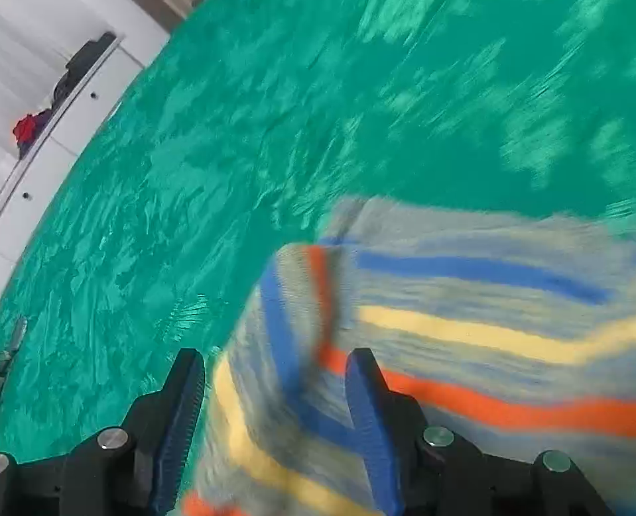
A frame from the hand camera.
> Give the depth of the garment near x=499, y=350 relative to the camera. Use centimeters. Leave out the unit.
14.3
> For this image, determine the depth of point x=215, y=287. Use centimeters. Leave out the unit.
26.5
> What's the distance from my viewpoint to point x=474, y=114? Use centimeters. Leave out the unit.
21.2
